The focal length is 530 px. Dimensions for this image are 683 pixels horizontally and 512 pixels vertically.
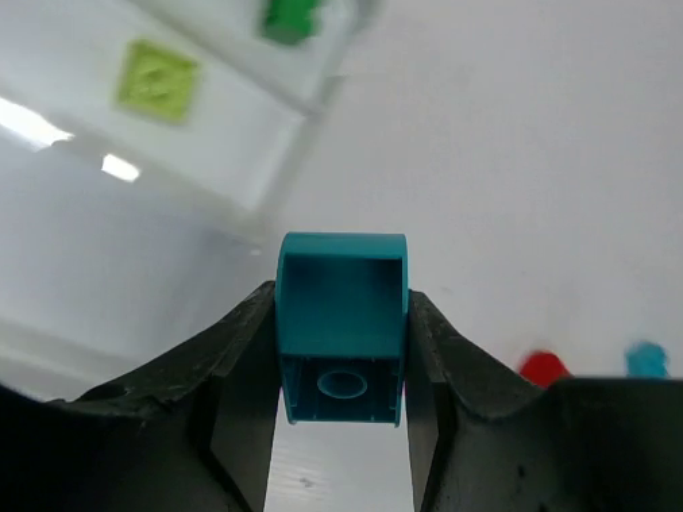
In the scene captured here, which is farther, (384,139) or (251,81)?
(384,139)

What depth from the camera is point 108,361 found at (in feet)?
0.946

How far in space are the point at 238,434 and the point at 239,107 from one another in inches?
9.40

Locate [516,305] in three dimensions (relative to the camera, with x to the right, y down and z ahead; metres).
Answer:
(0.141, 0.040, 0.422)

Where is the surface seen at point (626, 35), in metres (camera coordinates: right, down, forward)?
(0.247, -0.190, 0.439)

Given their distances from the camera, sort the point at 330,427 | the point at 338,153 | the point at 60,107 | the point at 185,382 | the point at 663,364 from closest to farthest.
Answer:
1. the point at 185,382
2. the point at 60,107
3. the point at 338,153
4. the point at 330,427
5. the point at 663,364

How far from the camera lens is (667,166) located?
1.599 feet

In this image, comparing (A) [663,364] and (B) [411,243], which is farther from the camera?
(A) [663,364]

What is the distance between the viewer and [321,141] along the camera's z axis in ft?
1.076

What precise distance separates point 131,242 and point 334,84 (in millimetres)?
151

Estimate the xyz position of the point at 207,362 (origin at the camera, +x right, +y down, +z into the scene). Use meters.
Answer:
(-0.022, 0.018, 0.090)

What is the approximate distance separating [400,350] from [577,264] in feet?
1.218

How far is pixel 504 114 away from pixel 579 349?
223mm

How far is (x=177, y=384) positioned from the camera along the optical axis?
0.263ft

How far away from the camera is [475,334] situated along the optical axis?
407 mm

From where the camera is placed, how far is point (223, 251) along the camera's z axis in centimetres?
30.9

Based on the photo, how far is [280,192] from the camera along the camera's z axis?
1.051ft

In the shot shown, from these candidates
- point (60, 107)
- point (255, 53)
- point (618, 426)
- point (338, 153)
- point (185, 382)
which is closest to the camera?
point (618, 426)

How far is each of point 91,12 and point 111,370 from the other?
183 mm

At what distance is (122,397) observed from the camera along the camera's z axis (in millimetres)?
72

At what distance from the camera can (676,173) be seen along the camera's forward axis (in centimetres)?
49.5

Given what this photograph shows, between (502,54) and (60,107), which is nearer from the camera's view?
(60,107)
